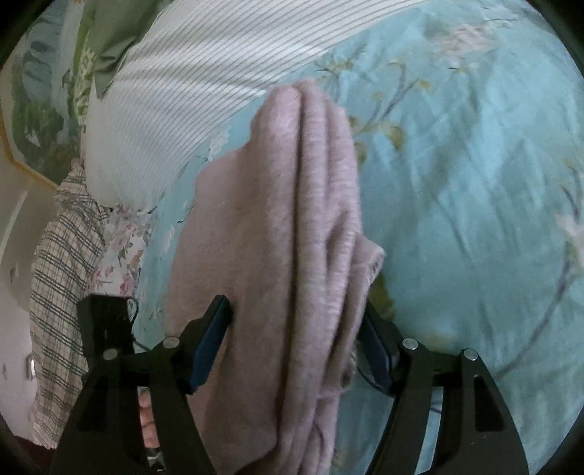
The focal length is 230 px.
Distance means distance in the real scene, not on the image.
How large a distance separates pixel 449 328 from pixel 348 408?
2.51 inches

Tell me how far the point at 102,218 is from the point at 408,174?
3.212 feet

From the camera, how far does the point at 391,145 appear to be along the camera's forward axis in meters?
0.126

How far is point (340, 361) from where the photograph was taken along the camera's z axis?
0.281 ft

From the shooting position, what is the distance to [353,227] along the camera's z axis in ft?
0.322

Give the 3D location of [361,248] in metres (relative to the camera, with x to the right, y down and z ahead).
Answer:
(0.032, 0.003, 0.096)

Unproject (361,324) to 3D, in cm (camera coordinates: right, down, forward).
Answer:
(3.2, 3.7, 9.2)

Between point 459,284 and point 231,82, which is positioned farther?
point 231,82

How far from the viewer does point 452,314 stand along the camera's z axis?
0.074 metres

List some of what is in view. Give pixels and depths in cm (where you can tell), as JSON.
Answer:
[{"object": "green cushion", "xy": [112, 33]}, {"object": "checked cloth", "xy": [61, 255]}, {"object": "pale blue floral bedspread", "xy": [474, 190], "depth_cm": 8.4}, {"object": "white striped pillow", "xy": [175, 109], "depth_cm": 32.3}]

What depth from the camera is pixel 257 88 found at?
0.963 ft

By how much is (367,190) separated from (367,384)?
110 mm

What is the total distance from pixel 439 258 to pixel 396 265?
23mm

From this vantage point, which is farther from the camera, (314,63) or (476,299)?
(314,63)

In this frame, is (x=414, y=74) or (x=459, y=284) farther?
(x=414, y=74)

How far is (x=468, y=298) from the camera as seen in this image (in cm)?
7.2

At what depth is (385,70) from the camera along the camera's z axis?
0.145 meters

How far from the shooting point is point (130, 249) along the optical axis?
1.989 ft
